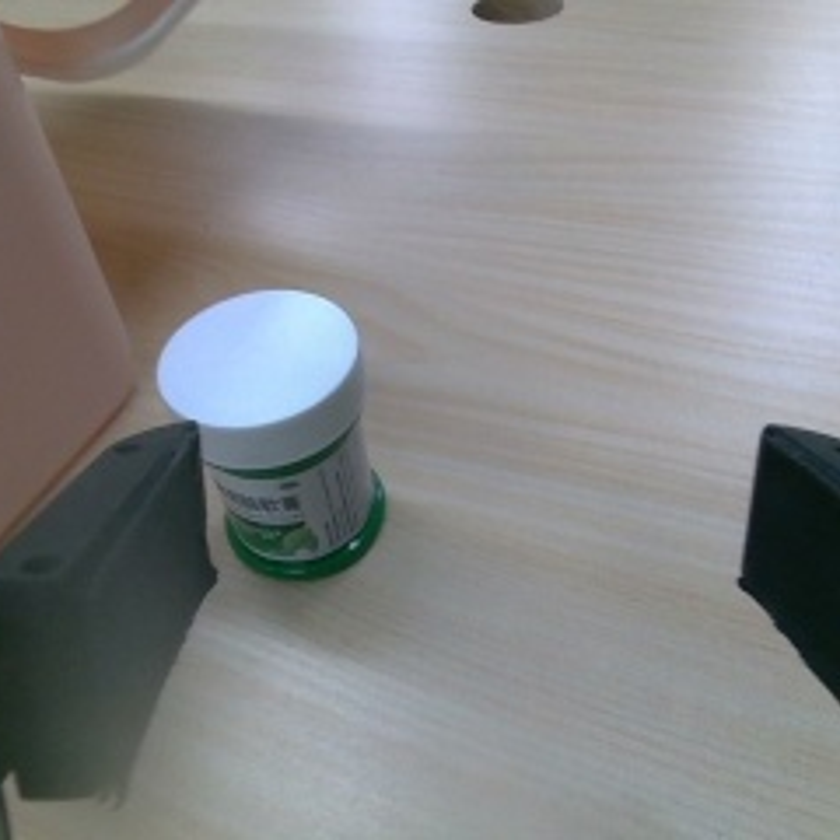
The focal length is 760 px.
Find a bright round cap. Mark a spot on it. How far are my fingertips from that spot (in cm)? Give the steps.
Where the fingertips would meet: pixel (468, 463), depth ≈ 11.2 cm
Bright round cap: pixel (257, 365), depth ≈ 14.7 cm
Forward = object depth - fingertip depth = 14.7 - 11.2 = 3.5 cm
Right of the fingertips ≈ -3.8 cm
Down from the fingertips ≈ -1.7 cm
Straight-line distance = √(forward² + right² + down²) = √(3.5² + (-3.8)² + (-1.7)²) = 5.4 cm
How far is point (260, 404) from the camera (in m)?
0.139
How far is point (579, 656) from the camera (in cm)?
15.8
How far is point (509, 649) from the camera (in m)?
0.160
